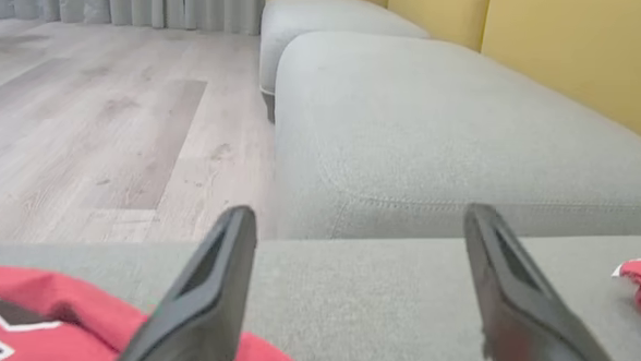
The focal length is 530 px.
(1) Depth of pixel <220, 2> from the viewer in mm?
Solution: 3425
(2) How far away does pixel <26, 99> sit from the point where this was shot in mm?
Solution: 1862
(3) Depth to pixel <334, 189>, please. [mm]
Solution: 598
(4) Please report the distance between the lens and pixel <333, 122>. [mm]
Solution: 751
